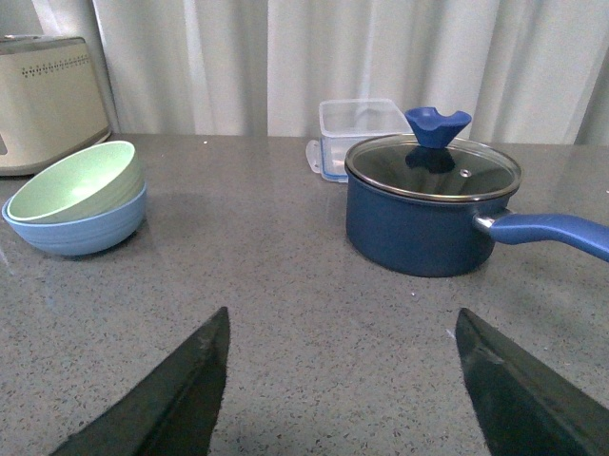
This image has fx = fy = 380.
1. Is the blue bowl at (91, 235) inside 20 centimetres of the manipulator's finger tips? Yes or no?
no
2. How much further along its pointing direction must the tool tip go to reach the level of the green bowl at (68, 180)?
33.3 centimetres
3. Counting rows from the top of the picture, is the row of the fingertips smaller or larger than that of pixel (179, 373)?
smaller
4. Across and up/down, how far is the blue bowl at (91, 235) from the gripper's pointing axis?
left: 21.4 centimetres, then down: 11.4 centimetres
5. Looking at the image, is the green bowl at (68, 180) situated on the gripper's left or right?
left
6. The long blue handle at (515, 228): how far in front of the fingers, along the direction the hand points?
17.9 centimetres
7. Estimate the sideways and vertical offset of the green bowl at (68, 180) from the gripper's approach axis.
left: 28.4 centimetres, then down: 9.8 centimetres
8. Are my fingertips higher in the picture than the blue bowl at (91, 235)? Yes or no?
no
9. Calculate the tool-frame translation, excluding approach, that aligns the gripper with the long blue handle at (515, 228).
right: 15.5 centimetres, then down: 7.4 centimetres
